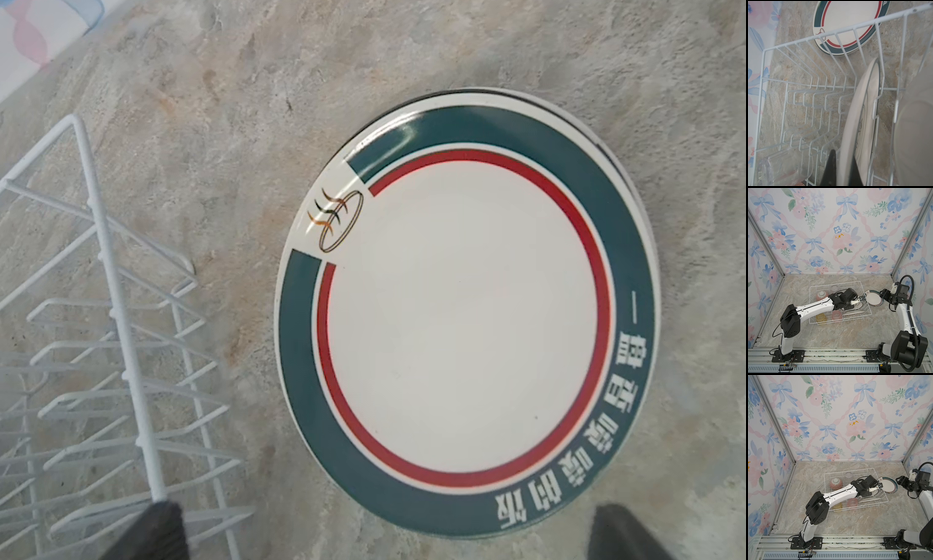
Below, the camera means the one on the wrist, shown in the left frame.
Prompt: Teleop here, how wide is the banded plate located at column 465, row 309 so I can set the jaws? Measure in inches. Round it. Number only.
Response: 7

